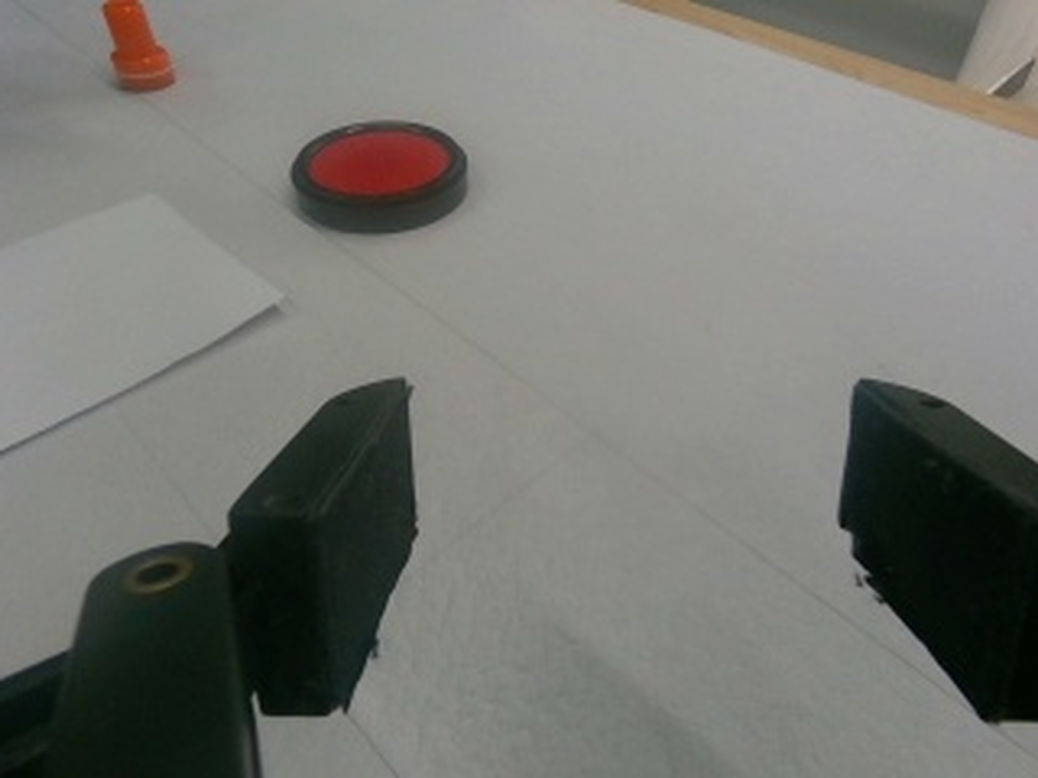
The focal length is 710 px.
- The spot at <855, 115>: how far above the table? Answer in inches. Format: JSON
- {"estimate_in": 0}
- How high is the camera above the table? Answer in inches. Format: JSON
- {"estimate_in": 6}
